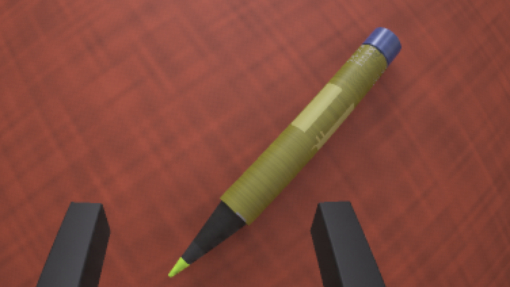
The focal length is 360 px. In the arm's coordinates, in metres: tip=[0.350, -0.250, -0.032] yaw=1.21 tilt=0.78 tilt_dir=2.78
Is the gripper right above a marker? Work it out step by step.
Marker: at (295, 145)
Where the gripper would land if it went straight down: (209, 211)
Gap right in the image ≈ 0.030 m
Gap up in the image ≈ 0.024 m
Image right, in the arm's axes = (cos(yaw), sin(yaw)) = (cos(1.21), sin(1.21)) = (0.353, 0.936)
Image up, in the arm's axes = (-sin(yaw), cos(yaw)) = (-0.936, 0.353)
Move = gap right · image right + gap up · image up = 0.030 · (0.353, 0.936) + 0.024 · (-0.936, 0.353) = (-0.012, 0.037) m
Target = tip + move = (0.350, -0.250) + (-0.012, 0.037) = (0.338, -0.213) m
Length of the move = √((-0.012)² + 0.037²) = 0.039 m
Lined up (within 0.02 m)? 0.039 ≥ 0.02, so no
